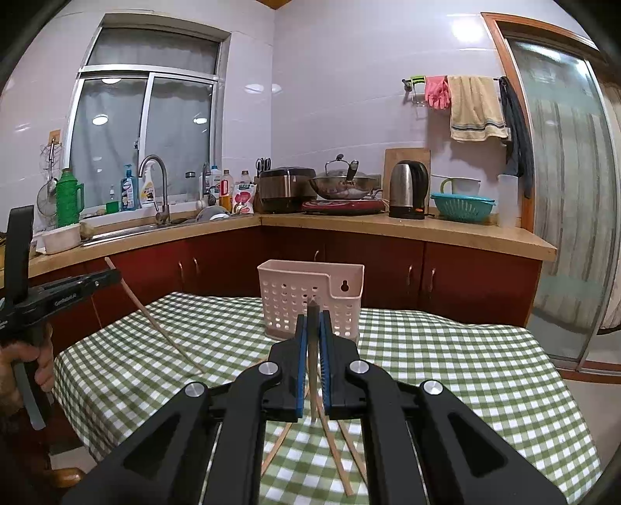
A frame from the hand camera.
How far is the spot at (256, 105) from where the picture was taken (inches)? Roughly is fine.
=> ~60 in
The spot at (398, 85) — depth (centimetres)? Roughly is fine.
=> ~101 cm
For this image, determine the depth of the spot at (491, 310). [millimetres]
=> ~537 mm
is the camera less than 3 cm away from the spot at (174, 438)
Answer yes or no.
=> no
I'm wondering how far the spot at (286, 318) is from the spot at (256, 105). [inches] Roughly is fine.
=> ~70 in
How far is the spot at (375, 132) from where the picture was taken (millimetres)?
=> ~1186 mm
